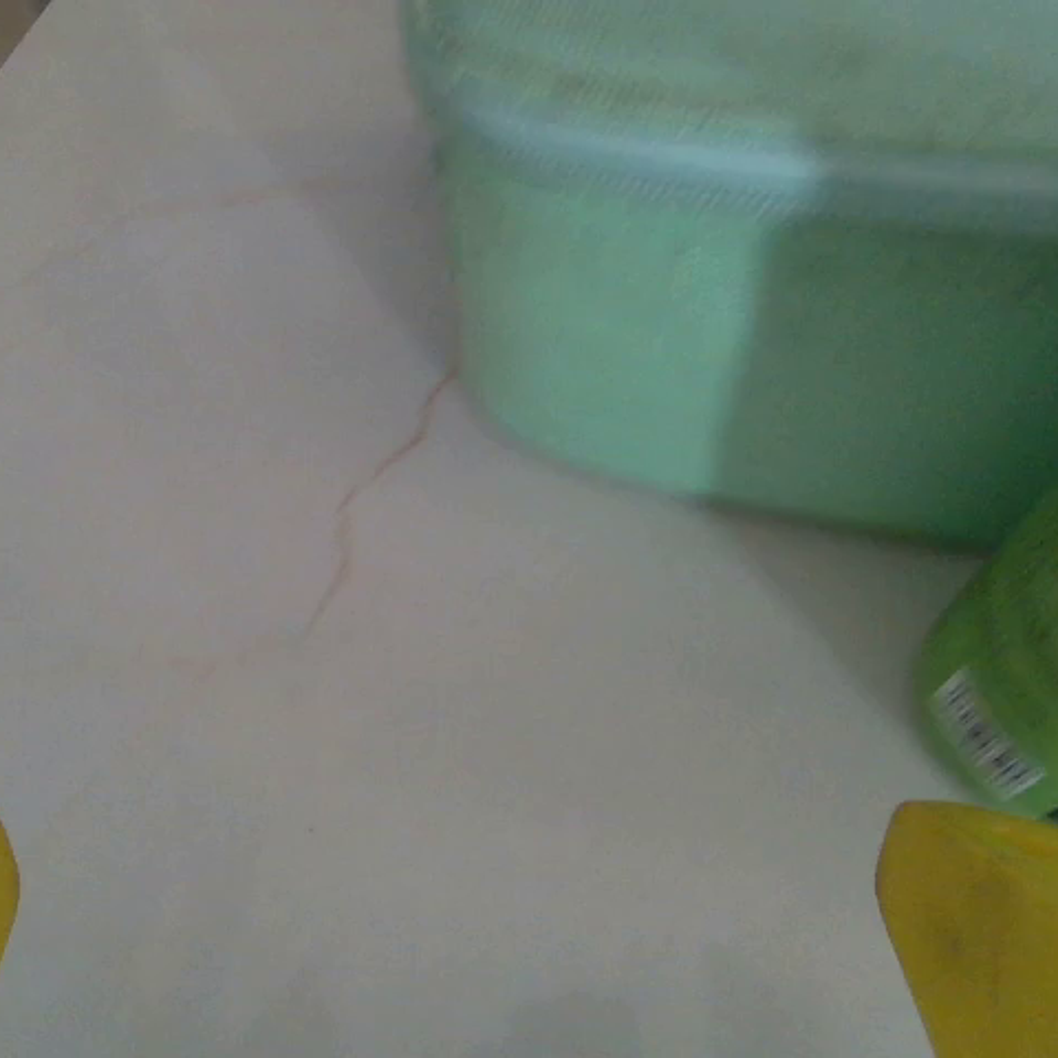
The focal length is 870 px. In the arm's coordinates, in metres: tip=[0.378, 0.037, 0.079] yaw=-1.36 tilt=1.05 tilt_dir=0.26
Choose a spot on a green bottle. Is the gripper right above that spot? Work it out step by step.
Green bottle: pixel (1045, 662)
Going straight down, the gripper lands at: (475, 943)
Gap right in the picture: about 0.083 m
Gap up in the picture: about 0.027 m
Picture right, in the arm's axes = (cos(yaw), sin(yaw)) = (cos(-1.36), sin(-1.36)) = (0.209, -0.978)
Picture up, in the arm's axes = (-sin(yaw), cos(yaw)) = (0.978, 0.209)
Move = gap right * picture right + gap up * picture up = 0.083 * (0.209, -0.978) + 0.027 * (0.978, 0.209) = (0.044, -0.076) m
Goal = tip + move = (0.378, 0.037) + (0.044, -0.076) = (0.422, -0.039) m
Length of the move = sqrt(0.044^2 + (-0.076)^2) = 0.088 m
Lined up (within 0.02 m)? 0.088 >= 0.02, so no
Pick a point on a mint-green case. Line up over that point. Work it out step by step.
Mint-green case: pixel (783, 267)
Going straight down, the gripper lands at: (475, 943)
Gap right in the picture: about 0.051 m
Gap up in the picture: about 0.078 m
Picture right, in the arm's axes = (cos(yaw), sin(yaw)) = (cos(-1.36), sin(-1.36)) = (0.209, -0.978)
Picture up, in the arm's axes = (-sin(yaw), cos(yaw)) = (0.978, 0.209)
Move = gap right * picture right + gap up * picture up = 0.051 * (0.209, -0.978) + 0.078 * (0.978, 0.209) = (0.087, -0.034) m
Goal = tip + move = (0.378, 0.037) + (0.087, -0.034) = (0.465, 0.003) m
Length of the move = sqrt(0.087^2 + (-0.034)^2) = 0.093 m
Lined up before the move (within 0.02 m)? 0.093 >= 0.02, so no
